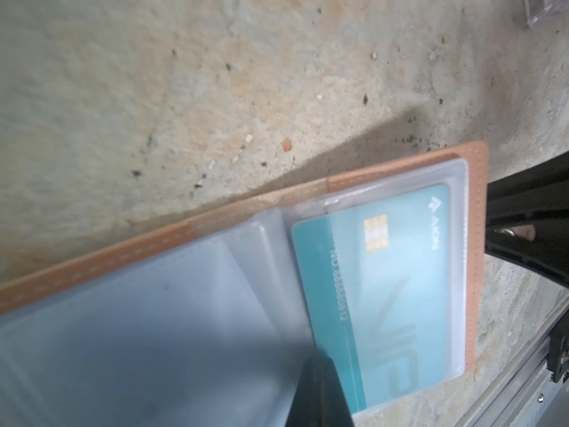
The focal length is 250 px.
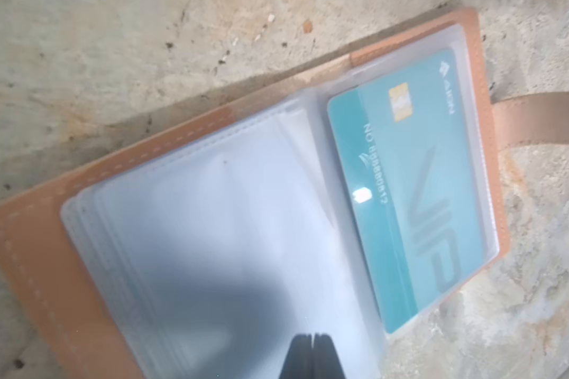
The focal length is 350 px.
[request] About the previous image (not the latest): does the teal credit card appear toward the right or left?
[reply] right
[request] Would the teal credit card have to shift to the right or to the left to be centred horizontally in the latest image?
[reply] left
